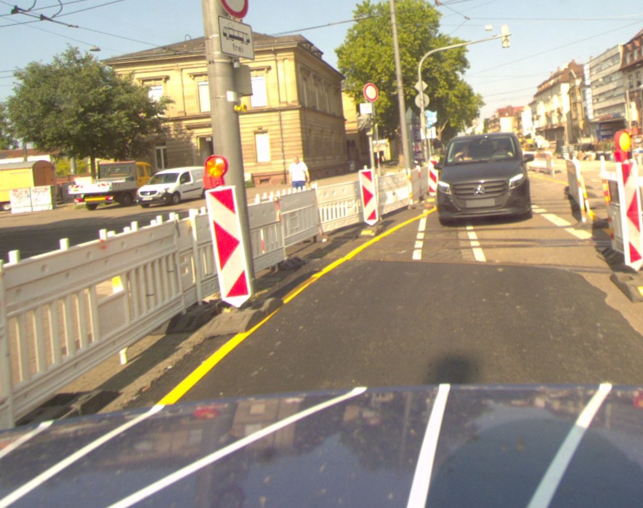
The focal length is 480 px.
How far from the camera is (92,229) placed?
62.7ft

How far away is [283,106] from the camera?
33783 millimetres

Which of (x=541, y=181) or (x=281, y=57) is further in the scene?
(x=281, y=57)

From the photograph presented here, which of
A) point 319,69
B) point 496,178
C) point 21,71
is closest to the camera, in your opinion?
point 496,178

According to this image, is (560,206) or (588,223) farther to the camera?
(560,206)

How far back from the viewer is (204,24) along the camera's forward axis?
5157 mm

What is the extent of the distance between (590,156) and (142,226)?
81.2 feet

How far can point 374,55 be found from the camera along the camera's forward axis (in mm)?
38932

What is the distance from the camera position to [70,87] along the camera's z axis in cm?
2796

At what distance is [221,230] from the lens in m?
4.77

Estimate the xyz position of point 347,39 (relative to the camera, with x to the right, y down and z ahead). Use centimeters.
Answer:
(256, -2266, 4889)

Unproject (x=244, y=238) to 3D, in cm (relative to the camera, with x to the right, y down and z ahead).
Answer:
(-80, -20, 583)

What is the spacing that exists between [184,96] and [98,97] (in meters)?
7.81

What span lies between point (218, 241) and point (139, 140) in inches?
1134

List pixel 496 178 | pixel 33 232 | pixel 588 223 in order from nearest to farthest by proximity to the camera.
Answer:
pixel 588 223 → pixel 496 178 → pixel 33 232

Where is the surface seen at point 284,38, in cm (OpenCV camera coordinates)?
(-274, -1535, 3396)

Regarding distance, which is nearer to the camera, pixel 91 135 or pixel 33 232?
pixel 33 232

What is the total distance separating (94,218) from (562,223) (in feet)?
71.4

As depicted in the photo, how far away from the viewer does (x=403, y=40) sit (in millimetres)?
38161

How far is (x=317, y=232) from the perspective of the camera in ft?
32.1

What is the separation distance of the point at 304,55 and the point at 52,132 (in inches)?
626

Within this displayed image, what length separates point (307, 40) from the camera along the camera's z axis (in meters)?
37.7

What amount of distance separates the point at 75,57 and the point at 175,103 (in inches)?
214
